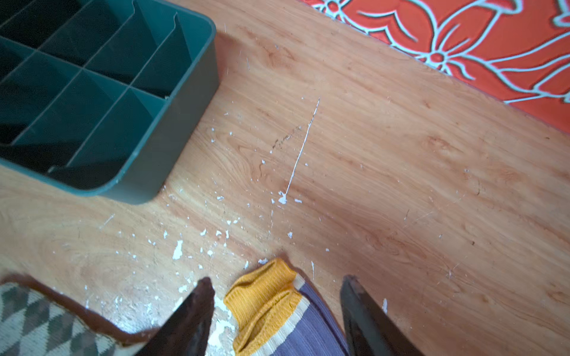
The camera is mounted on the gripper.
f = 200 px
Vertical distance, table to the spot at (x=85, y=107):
4 cm
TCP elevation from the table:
16 cm
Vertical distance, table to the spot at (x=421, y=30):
3 cm
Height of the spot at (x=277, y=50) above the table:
0 cm
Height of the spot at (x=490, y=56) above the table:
4 cm
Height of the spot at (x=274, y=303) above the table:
2 cm
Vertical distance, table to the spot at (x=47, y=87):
4 cm
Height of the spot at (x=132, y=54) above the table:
4 cm
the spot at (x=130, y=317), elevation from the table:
0 cm
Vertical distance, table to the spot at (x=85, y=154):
6 cm
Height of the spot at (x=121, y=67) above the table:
4 cm
